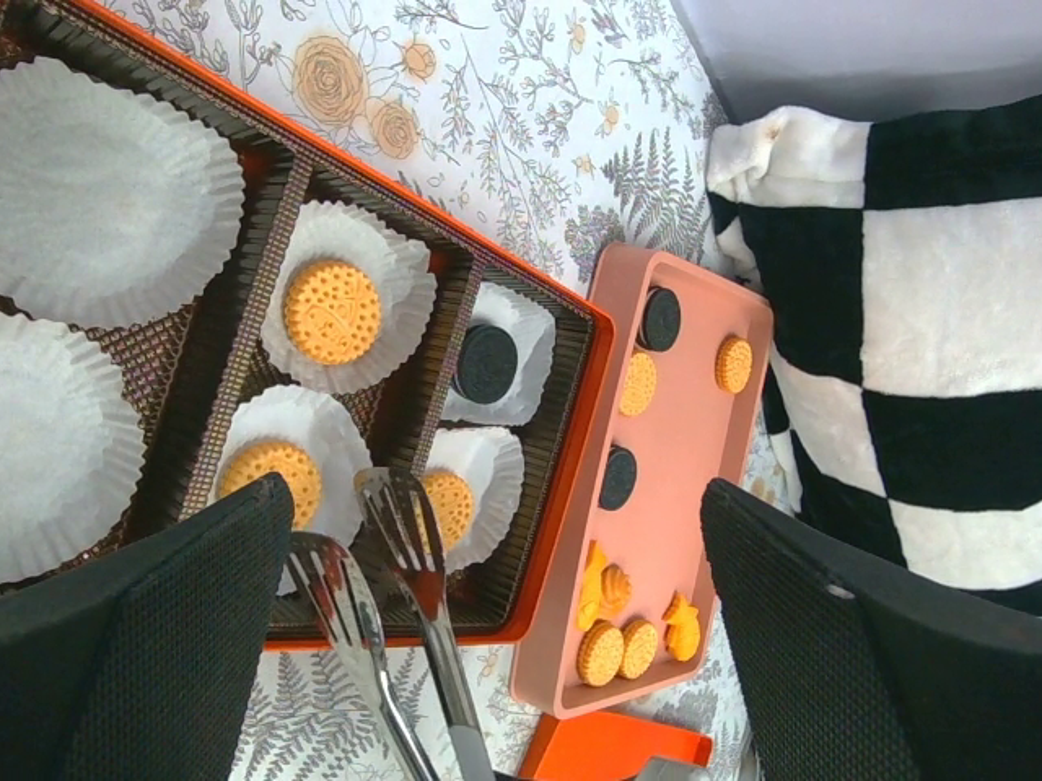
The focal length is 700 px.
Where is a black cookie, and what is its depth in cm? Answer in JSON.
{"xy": [484, 362], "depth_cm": 40.2}
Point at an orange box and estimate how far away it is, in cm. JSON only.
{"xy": [564, 472], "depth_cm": 41.6}
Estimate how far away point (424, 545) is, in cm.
34.5
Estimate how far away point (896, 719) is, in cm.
7.6
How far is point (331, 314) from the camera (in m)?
0.327
